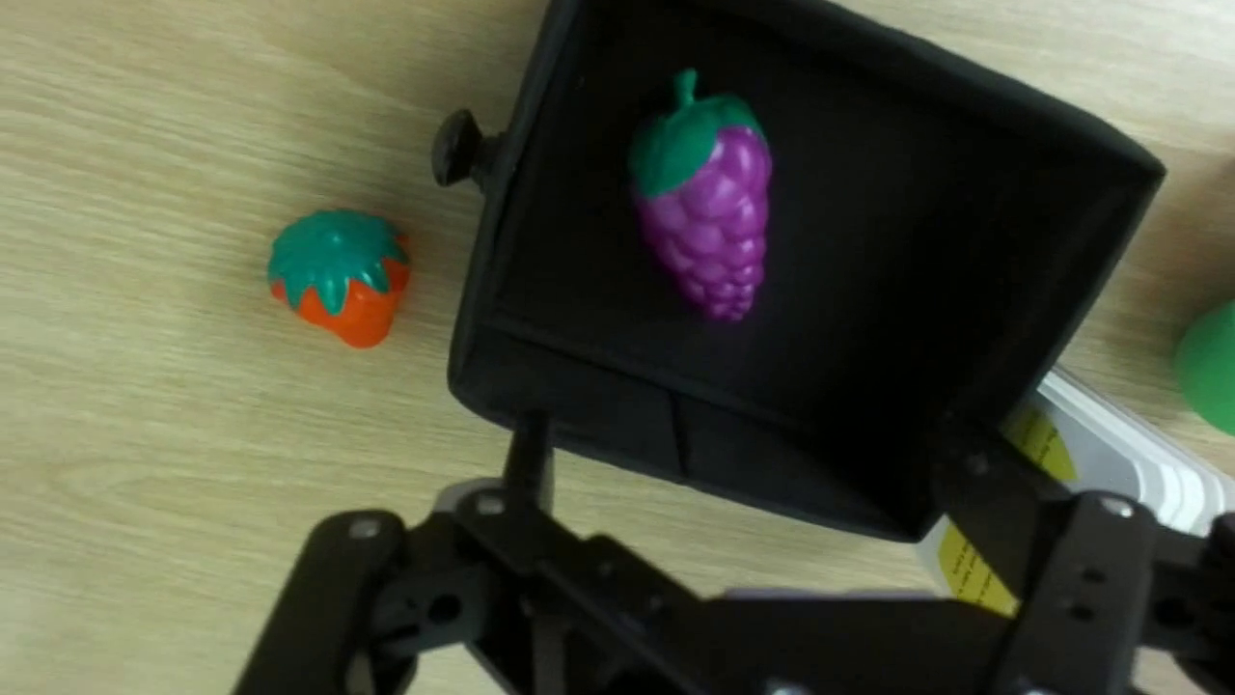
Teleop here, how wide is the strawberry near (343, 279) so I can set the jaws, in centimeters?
4
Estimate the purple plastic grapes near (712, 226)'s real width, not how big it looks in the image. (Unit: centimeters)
4
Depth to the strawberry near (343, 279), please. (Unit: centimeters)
22
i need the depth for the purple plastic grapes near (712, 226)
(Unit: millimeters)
203
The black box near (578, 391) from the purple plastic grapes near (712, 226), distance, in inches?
3
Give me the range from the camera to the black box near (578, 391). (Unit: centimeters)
23
